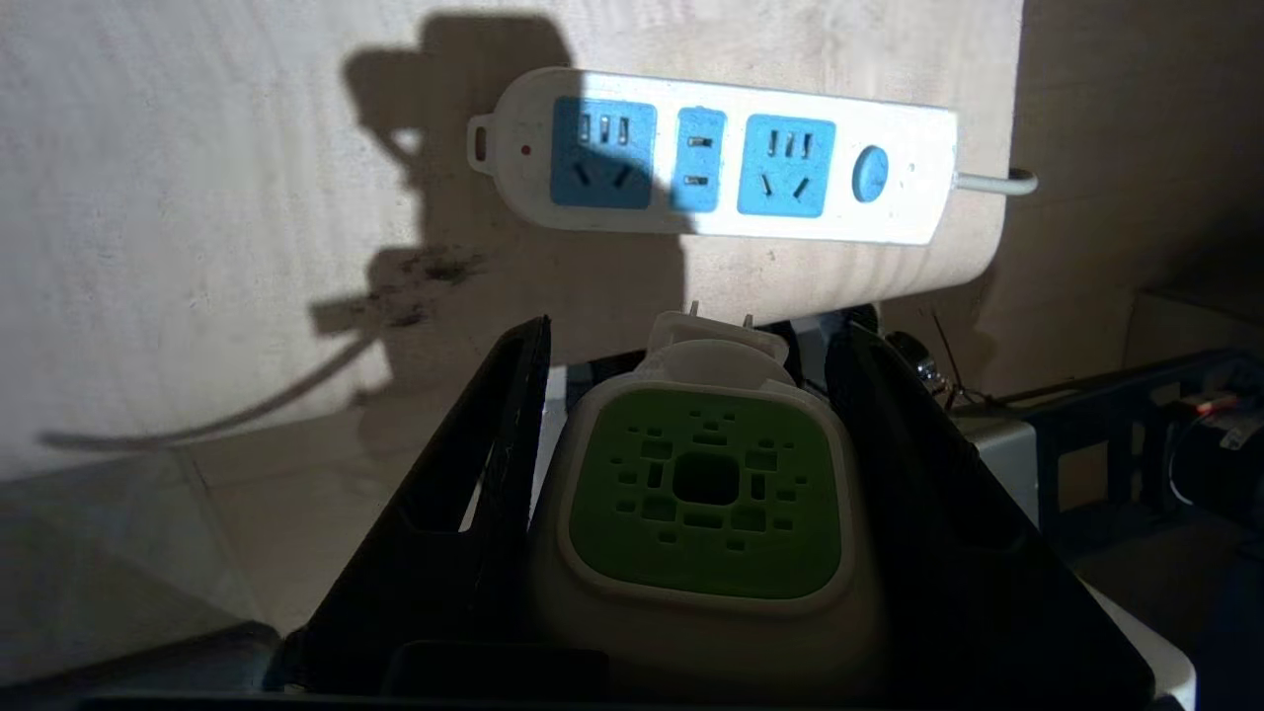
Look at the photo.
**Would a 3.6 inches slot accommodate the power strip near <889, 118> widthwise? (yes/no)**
Yes.

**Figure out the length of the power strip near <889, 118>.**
7.3 inches.

